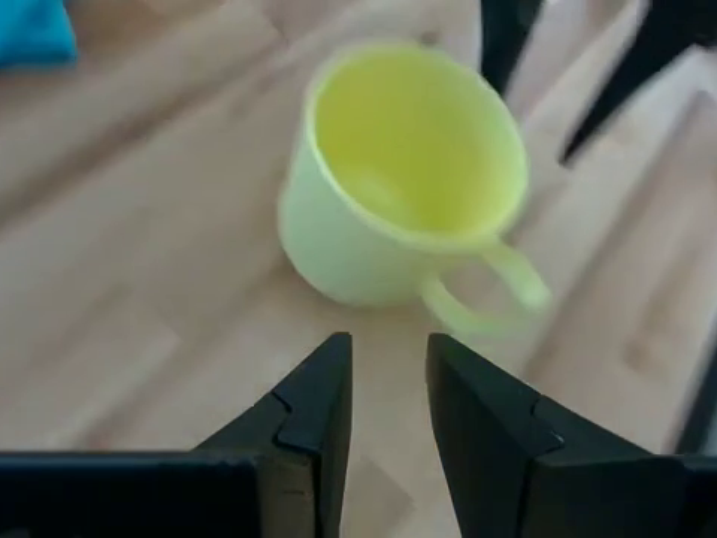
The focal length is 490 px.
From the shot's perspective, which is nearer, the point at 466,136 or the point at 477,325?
the point at 466,136

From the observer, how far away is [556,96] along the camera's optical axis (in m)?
0.37

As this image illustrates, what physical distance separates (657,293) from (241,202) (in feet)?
0.93

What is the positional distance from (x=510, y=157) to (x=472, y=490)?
0.15 metres

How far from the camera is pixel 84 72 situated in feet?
0.84

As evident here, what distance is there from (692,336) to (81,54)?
415mm

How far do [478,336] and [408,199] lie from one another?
89 mm

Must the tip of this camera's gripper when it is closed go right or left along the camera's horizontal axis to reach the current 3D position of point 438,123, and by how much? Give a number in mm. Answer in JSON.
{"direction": "right", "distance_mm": 26}

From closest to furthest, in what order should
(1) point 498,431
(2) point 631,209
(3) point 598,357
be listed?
(1) point 498,431, (3) point 598,357, (2) point 631,209

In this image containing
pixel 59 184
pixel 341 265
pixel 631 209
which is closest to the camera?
pixel 341 265

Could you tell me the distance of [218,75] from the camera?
283mm

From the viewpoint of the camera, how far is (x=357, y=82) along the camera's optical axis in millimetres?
199

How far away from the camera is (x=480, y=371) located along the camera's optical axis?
0.280ft

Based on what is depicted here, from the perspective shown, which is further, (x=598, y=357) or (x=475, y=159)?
(x=598, y=357)

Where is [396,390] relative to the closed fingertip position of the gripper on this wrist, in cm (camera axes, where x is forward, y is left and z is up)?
(13.7, -1.0, -4.2)

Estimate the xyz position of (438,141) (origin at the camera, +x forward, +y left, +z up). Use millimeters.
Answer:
(219, -36, 58)

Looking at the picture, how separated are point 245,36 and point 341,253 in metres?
0.18

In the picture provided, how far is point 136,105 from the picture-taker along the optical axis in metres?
0.26

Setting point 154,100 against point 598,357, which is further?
point 598,357

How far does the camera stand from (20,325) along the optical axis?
0.20 meters

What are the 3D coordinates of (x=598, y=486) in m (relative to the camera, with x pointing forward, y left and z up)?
(0.047, -0.023, -0.021)

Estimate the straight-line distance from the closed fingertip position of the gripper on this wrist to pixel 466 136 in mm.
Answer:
132

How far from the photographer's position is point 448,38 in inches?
14.15

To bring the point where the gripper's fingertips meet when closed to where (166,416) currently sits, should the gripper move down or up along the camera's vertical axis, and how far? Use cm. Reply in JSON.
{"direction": "down", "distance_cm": 4.4}

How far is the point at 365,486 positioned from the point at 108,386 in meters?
0.12

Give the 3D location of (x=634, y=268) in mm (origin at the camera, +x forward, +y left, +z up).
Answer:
(332, -189, 0)

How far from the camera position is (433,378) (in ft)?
0.32
